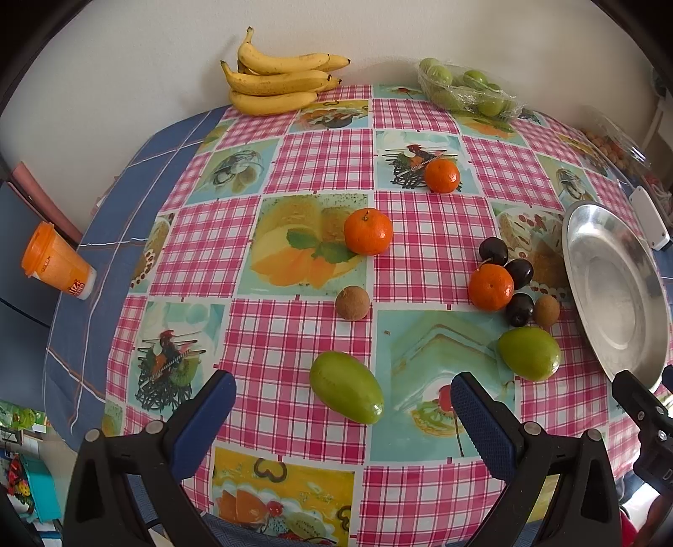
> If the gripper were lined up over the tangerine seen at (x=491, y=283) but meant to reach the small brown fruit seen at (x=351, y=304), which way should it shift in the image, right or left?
Left
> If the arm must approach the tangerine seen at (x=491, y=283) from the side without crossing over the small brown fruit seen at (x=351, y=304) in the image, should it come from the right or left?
Right
